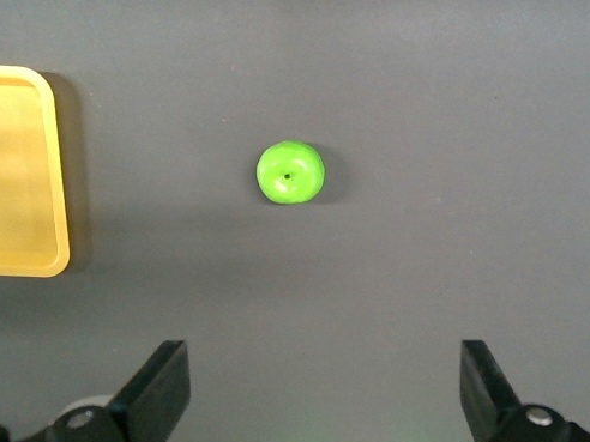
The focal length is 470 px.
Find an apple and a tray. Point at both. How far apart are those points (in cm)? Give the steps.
Apple: at (289, 171), depth ≈ 52.8 cm
Tray: at (6, 167), depth ≈ 59.3 cm
Offset in the image plane ≈ 37.4 cm
Depth offset = 59.3 - 52.8 = 6.5 cm
Straight-line distance = √(offset in the image plane² + depth offset²) = √(37.4² + 6.5²) = 38.0 cm
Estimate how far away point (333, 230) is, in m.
0.616
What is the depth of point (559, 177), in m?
0.599
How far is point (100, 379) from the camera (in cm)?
67.2
